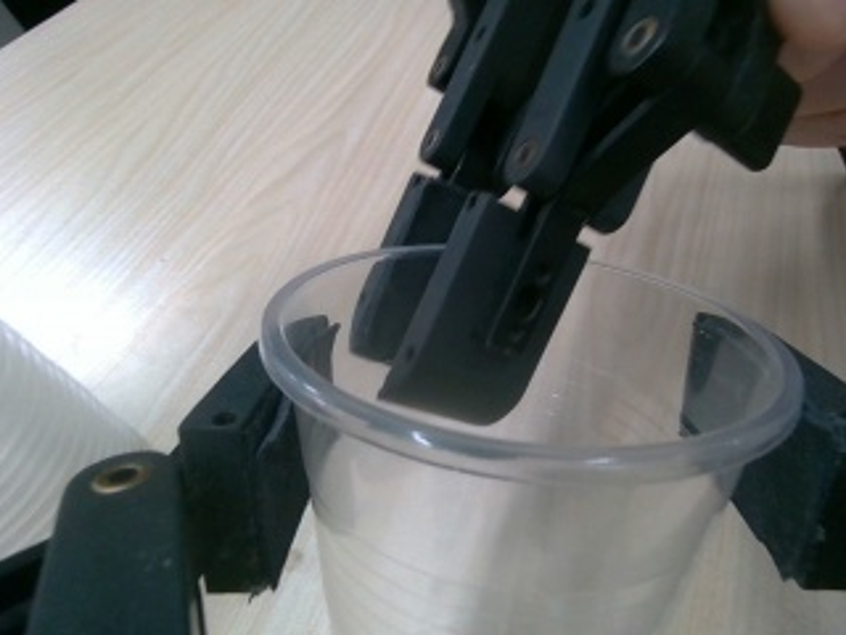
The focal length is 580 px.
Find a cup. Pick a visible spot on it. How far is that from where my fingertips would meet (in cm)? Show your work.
Where the fingertips would meet: at (504, 356), depth ≈ 11.4 cm
Cup: at (519, 525), depth ≈ 6.2 cm
Ahead = object depth − fingertip depth = 6.2 − 11.4 = -5.2 cm
Right of the fingertips ≈ -0.3 cm
Down from the fingertips ≈ 1.5 cm
Straight-line distance = √(ahead² + right² + down²) = √((-5.2)² + (-0.3)² + 1.5²) = 5.4 cm
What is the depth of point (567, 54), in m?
0.093
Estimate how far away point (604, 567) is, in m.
0.065
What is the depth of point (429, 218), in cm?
11.8
